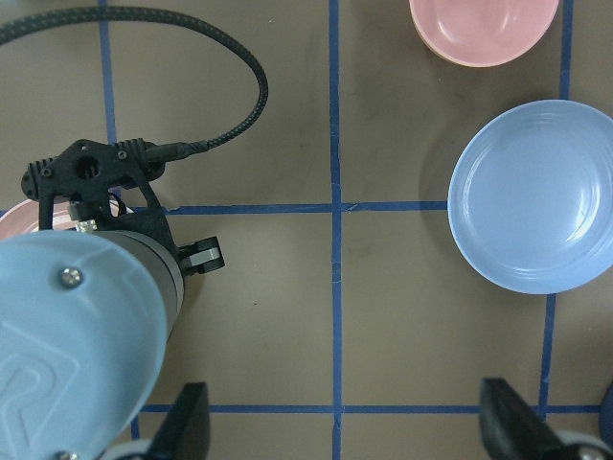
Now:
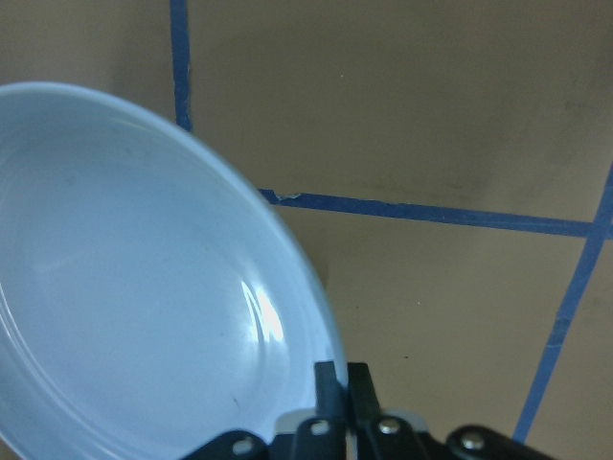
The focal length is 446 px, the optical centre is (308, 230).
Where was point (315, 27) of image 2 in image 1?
[176, 121]
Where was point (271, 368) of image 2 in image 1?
hidden
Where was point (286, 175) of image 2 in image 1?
[170, 197]
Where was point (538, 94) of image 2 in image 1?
[286, 141]
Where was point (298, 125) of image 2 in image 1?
[173, 169]
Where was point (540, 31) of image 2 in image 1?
[279, 113]
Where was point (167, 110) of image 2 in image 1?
hidden
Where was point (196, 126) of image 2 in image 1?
hidden
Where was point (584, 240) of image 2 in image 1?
[331, 213]
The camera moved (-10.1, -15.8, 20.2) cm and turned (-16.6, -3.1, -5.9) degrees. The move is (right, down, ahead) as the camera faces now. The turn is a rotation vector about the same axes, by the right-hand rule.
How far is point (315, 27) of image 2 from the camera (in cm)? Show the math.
In image 1: (176, 121)
Lens distortion: small
With the camera's turn undone = (176, 121) rotated by (16.6, 3.1, 5.9) degrees = (207, -42)
Disparity in x = 207 - 315 = -108 px
Pixels from centre = 207 - 308 = -101 px
Depth = (focal length * move right - pixels from centre * move ahead) / disparity = (446 * (-10.1) - (-101) * 20.2) / (-108) = (-4504.6 - (-2040.2)) / (-108) = -2464.4 / (-108) = 22.8 cm
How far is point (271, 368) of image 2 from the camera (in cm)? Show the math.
In image 1: hidden, so can't triangulate
Estimated depth: about 18.9 cm
